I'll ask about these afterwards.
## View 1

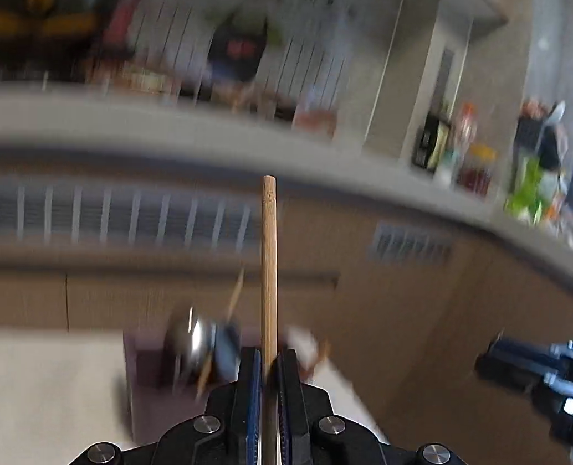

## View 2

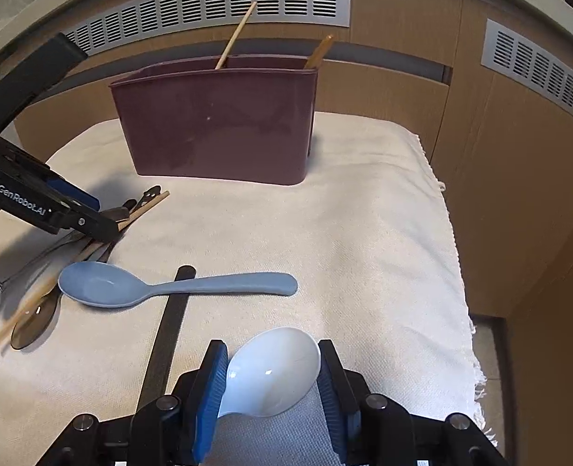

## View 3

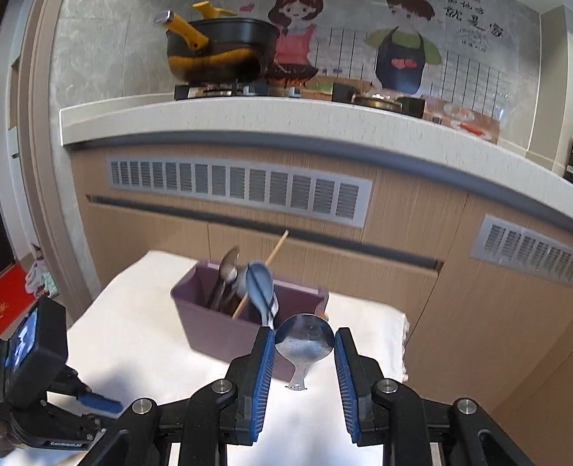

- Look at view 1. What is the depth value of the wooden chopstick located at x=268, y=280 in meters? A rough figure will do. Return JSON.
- {"estimate_m": 0.13}
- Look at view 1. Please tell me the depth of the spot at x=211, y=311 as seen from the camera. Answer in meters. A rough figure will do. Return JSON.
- {"estimate_m": 0.50}
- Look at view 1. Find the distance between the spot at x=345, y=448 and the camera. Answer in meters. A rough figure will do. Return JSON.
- {"estimate_m": 0.07}
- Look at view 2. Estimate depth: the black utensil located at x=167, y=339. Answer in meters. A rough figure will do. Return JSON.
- {"estimate_m": 0.14}
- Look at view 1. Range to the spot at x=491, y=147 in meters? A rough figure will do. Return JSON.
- {"estimate_m": 0.93}
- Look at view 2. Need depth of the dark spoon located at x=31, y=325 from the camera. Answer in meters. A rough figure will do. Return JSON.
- {"estimate_m": 0.13}
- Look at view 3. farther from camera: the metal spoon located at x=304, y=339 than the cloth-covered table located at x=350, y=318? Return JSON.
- {"estimate": false}
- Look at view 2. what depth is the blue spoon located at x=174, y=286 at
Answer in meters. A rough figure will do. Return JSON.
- {"estimate_m": 0.17}
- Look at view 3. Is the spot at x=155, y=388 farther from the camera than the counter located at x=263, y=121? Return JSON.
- {"estimate": false}
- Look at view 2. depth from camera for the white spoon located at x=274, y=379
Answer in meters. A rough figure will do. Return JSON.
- {"estimate_m": 0.12}
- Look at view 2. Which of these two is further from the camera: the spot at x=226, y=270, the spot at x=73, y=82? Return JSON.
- {"estimate": "spot at x=73, y=82"}
